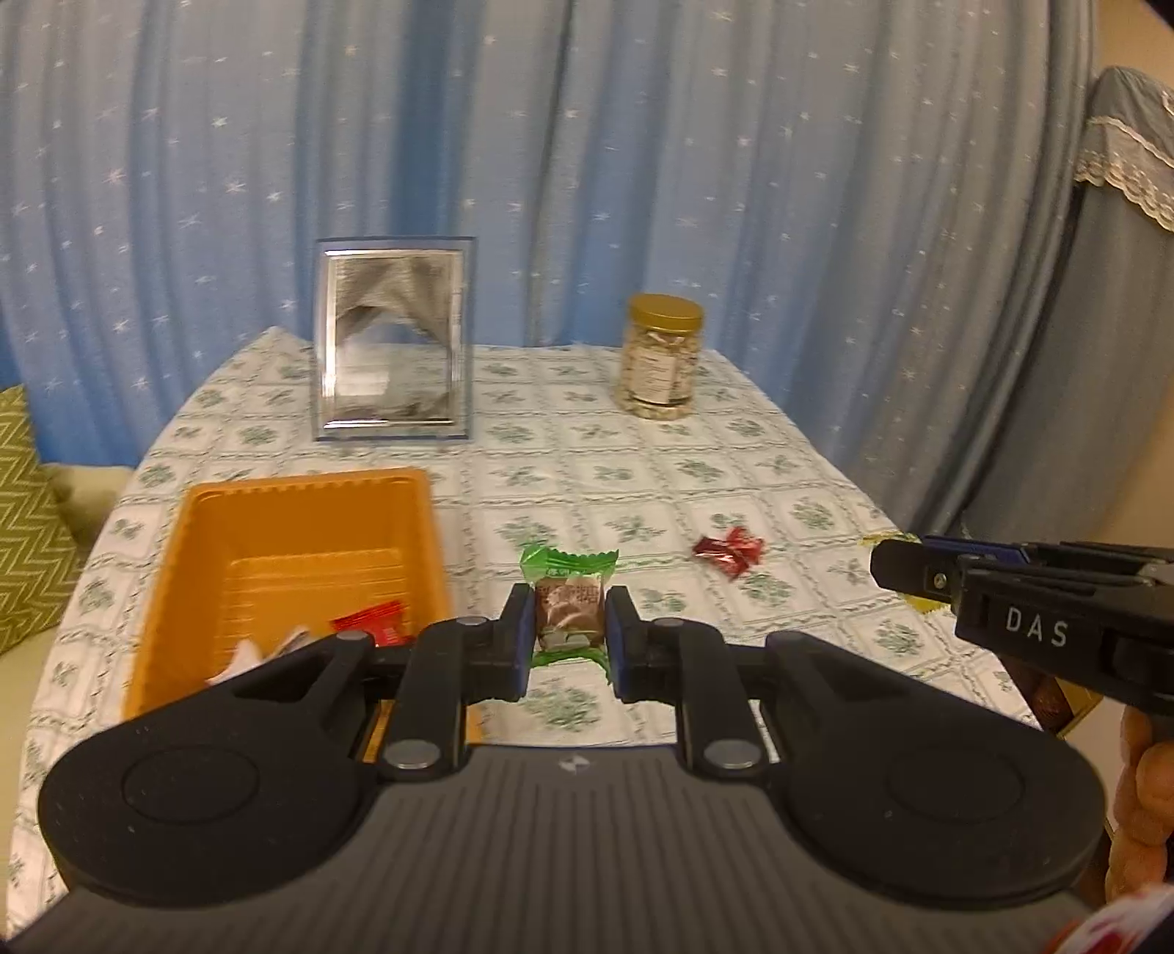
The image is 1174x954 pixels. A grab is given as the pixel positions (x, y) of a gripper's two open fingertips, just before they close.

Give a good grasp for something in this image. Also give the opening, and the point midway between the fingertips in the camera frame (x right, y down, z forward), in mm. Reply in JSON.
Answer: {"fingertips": [[687, 534], [750, 582]], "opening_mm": 77, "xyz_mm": [131, 84, 480]}

